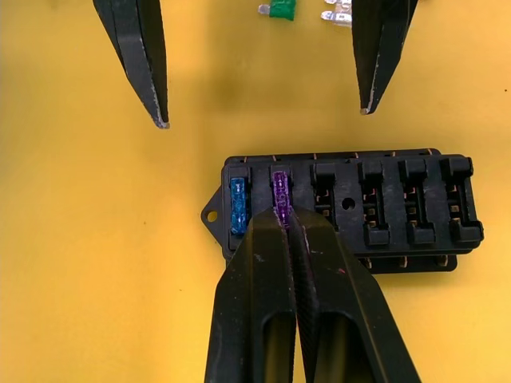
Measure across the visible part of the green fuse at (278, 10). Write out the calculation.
Actual span ~ 1.8 cm
Opposite edges: (258, 10), (295, 10)
Span in the image = 295 - 258 = 37 px
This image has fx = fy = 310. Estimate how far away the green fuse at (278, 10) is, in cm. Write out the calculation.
Distance from the camera = focal length * actual span / span in the image = 310 * 1.8 / 37 = 15.1 cm
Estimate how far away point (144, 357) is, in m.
0.124
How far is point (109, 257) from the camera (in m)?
0.131
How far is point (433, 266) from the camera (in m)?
0.122
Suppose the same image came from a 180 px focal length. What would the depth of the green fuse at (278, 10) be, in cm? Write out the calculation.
Distance from the camera = focal length * actual span / span in the image = 180 * 1.8 / 37 = 8.8 cm
